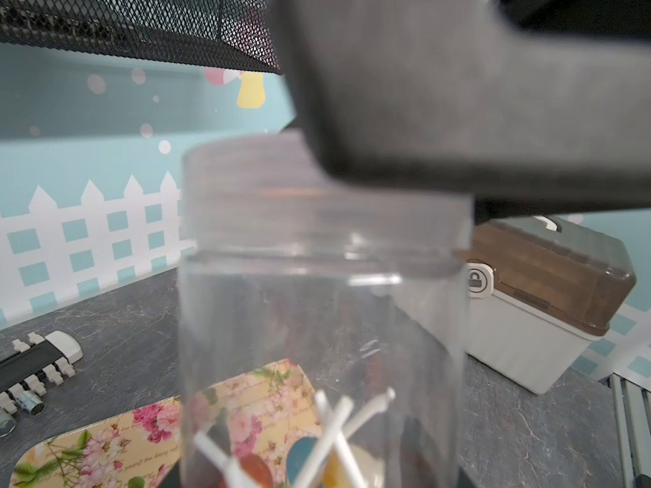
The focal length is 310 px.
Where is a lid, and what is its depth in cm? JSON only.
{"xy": [563, 267], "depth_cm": 41.7}
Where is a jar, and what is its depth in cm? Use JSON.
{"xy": [295, 326], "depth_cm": 5.3}
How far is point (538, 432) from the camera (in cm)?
43.5
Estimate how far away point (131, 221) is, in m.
0.536
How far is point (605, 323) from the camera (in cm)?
41.0
